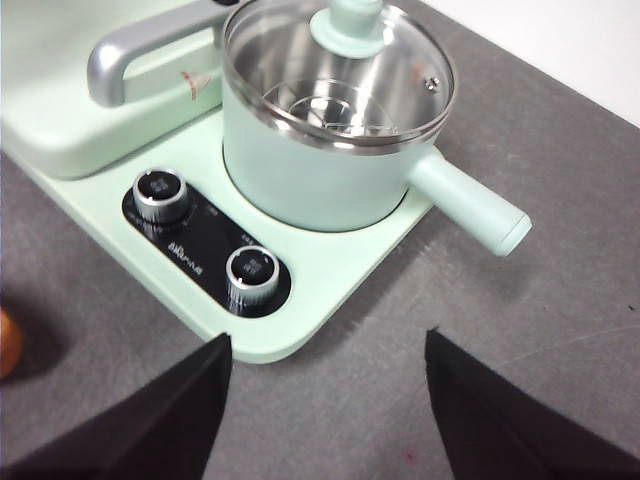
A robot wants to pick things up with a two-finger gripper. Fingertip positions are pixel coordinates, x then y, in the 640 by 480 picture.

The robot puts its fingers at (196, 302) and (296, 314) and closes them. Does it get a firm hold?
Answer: No

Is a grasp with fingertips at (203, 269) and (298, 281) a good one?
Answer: Yes

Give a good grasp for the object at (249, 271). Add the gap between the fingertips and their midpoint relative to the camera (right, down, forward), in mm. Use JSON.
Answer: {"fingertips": [[209, 274], [292, 285]], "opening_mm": 54, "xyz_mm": [-49, 27, 291]}

